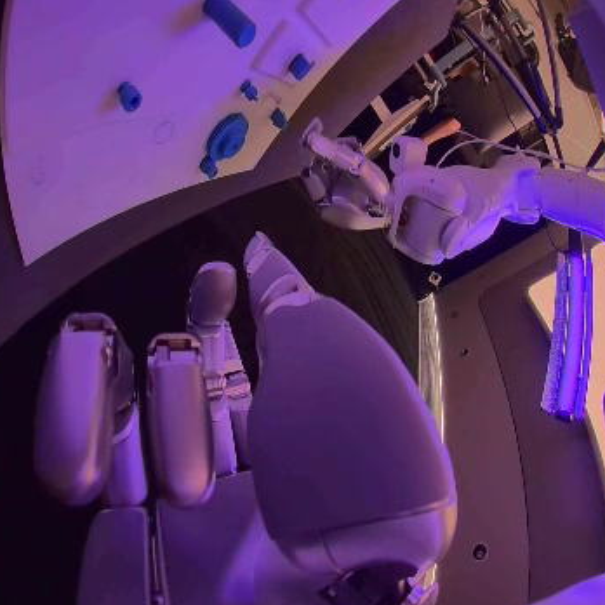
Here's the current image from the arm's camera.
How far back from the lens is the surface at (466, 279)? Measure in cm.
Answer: About 245 cm
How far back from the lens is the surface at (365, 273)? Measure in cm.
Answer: About 182 cm
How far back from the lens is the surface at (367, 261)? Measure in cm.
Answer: About 194 cm
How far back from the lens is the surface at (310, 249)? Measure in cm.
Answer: About 130 cm
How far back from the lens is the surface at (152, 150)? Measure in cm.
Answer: About 18 cm
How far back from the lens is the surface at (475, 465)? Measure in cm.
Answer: About 103 cm
